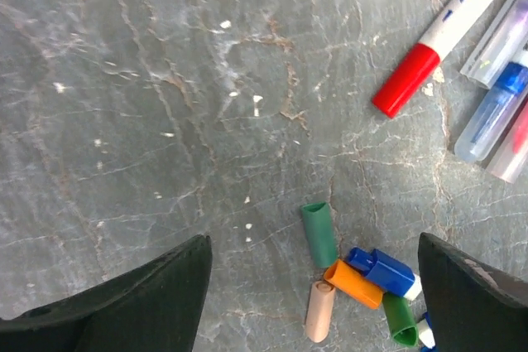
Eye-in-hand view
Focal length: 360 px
In this image, the thin white pen barrel near (460, 14) sits on the gripper's right.
Lining my fingers up with the red cap takes a sideways move of 43 millimeters to the right.
The thin white pen barrel near (460, 14) lies ahead of the gripper tips, along the gripper axis, by 63 millimeters.
